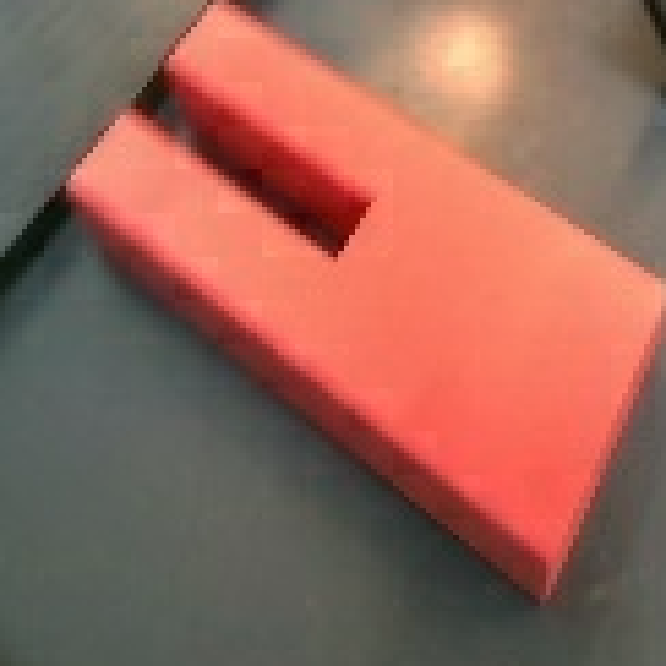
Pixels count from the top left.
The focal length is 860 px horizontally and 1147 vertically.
In this image, the depth of pixel (352, 155) is roughly 9in.
Pixel (319, 532) has a depth from the camera of 9in.
Measured from the camera, pixel (106, 259) is 10in away.
The distance between the lens and pixel (210, 232) is 9in.
From pixel (319, 532) to pixel (46, 253) it is 4in.
